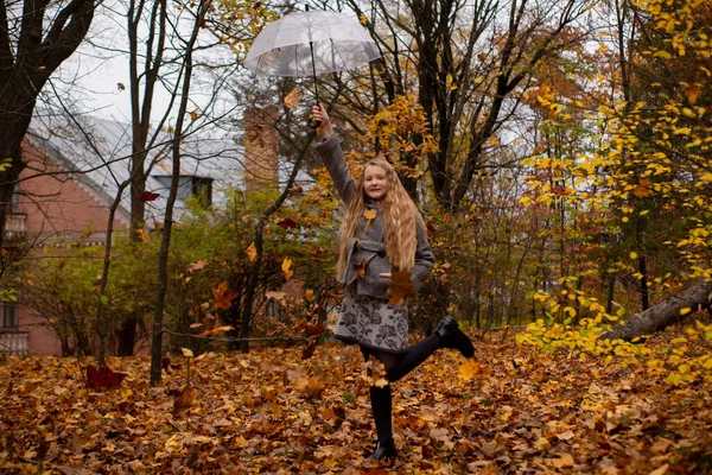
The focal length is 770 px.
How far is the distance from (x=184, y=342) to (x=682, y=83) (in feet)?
36.5

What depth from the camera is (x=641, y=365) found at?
684 cm

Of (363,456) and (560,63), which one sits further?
(560,63)

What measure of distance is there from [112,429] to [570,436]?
10.5 feet

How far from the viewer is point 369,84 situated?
16.7 m

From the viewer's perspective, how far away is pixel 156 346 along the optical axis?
24.4 ft

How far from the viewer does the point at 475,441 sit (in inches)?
188

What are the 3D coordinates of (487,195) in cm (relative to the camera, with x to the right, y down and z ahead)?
(254, -82, 1495)

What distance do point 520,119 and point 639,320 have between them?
8.88 metres

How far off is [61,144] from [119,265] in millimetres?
15020

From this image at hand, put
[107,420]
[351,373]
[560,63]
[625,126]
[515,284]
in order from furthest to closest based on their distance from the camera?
[560,63], [515,284], [351,373], [107,420], [625,126]

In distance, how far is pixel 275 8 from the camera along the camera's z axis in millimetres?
15906

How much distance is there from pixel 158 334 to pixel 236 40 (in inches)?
147

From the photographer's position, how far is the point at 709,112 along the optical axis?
4207 millimetres

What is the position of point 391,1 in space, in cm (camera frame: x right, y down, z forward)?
(72, -483, 1582)

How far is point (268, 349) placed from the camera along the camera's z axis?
13500 mm

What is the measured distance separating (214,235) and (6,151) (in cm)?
575

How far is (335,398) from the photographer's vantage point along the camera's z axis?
659 cm

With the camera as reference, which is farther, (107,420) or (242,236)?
(242,236)

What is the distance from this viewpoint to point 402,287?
422cm

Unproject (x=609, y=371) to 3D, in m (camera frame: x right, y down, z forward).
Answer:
(2.41, 1.27, 7.33)

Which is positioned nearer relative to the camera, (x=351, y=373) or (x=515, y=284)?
(x=351, y=373)

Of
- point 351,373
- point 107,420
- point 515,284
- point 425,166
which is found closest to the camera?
point 107,420
